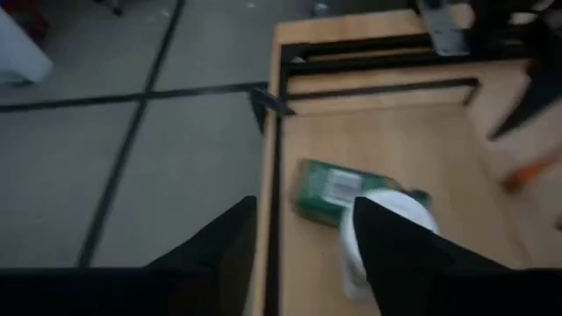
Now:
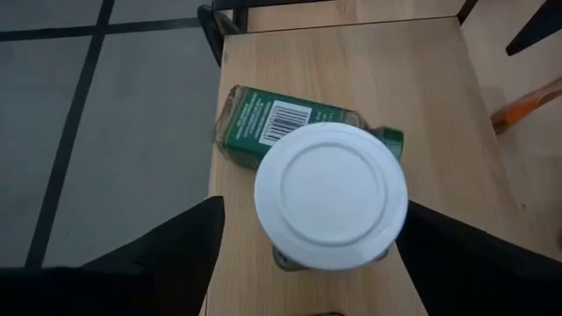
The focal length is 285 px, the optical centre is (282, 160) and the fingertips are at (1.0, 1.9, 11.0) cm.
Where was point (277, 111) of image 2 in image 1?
[336, 178]
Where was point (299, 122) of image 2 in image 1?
[352, 185]
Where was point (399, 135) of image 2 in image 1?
[426, 196]
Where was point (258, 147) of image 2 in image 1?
[322, 204]
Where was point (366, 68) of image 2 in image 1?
[395, 142]
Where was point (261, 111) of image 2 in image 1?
[324, 177]
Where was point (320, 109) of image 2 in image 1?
[367, 176]
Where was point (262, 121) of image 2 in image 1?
[325, 185]
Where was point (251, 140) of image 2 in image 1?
[317, 198]
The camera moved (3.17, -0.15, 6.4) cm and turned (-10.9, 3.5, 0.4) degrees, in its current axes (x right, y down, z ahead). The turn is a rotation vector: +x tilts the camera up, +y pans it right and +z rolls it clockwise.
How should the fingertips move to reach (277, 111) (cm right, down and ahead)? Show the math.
Match in image 1: (336, 178)
Lens distortion: small
Corrected for the turn = (336, 178) rotated by (10.9, -3.5, -0.4) degrees = (318, 123)
Parallax in x = 318 - 277 = 41 px
Pixels from centre = 318 - 282 = 36 px
Depth = (focal length * move right - pixels from centre * move ahead) / parallax = (285 * 3.17 - 36 * 6.4) / 41 = (903.45 - 230.4) / 41 = 673.05 / 41 = 16.4 cm
Right of the camera = (x - centre x) * depth / focal length = (277 - 282) * 16.4 / 285 = -0.3 cm
Down from the camera = (y - centre y) * depth / focal length = (111 - 160) * 16.4 / 285 = -2.8 cm
Offset = (right, down, depth) - fingertips = (-0.3, -2.8, 16.4) - (1.0, 1.9, 11.0) = (-1.3, -4.7, 5.4) cm
Would closing now pinch that exact spot? no
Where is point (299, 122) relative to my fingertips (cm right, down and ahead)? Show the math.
Match in image 1: (352, 185)
Lens distortion: small
Corrected for the turn = (352, 185) rotated by (10.9, -3.5, -0.4) degrees = (334, 130)
Parallax in x = 334 - 299 = 35 px
Pixels from centre = 334 - 282 = 52 px
Depth = (focal length * move right - pixels from centre * move ahead) / parallax = (285 * 3.17 - 52 * 6.4) / 35 = (903.45 - 332.8) / 35 = 570.65 / 35 = 16.3 cm
Right of the camera = (x - centre x) * depth / focal length = (299 - 282) * 16.3 / 285 = 1.0 cm
Down from the camera = (y - centre y) * depth / focal length = (122 - 160) * 16.3 / 285 = -2.2 cm
Offset = (right, down, depth) - fingertips = (1.0, -2.2, 16.3) - (1.0, 1.9, 11.0) = (0.0, -4.1, 5.3) cm
Would closing now pinch that exact spot? no
